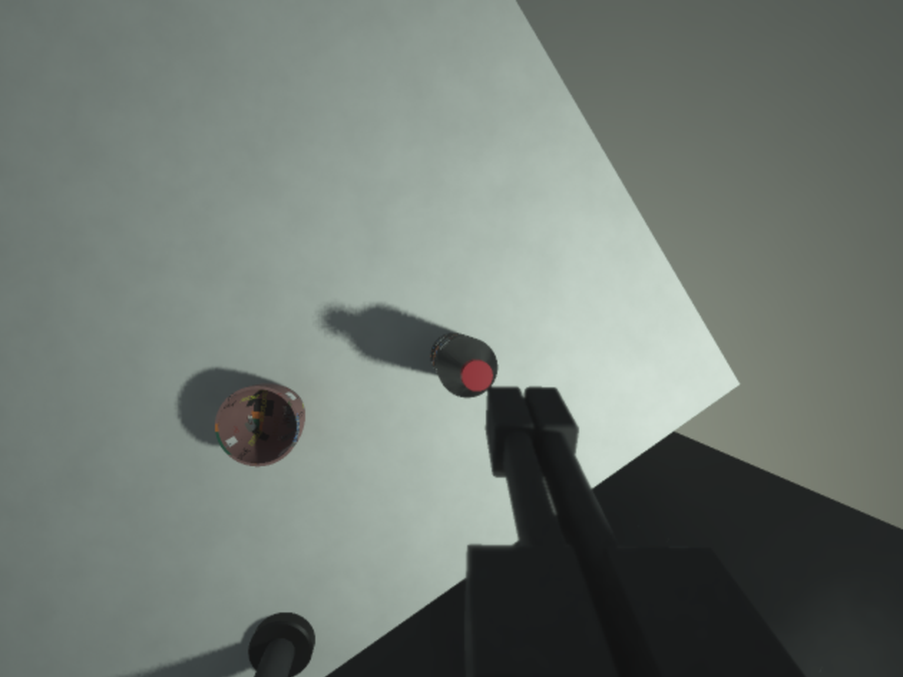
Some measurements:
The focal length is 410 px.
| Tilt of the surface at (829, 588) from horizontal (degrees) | 90 |
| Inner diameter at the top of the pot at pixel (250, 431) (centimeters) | 9.3 |
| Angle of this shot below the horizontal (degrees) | 83 |
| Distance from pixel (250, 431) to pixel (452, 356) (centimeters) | 32.1 |
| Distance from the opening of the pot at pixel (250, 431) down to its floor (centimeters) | 7.5 |
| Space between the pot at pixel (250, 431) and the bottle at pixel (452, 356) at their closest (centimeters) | 17.9 |
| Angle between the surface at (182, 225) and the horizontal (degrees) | 0 |
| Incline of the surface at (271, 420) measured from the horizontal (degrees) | 0 |
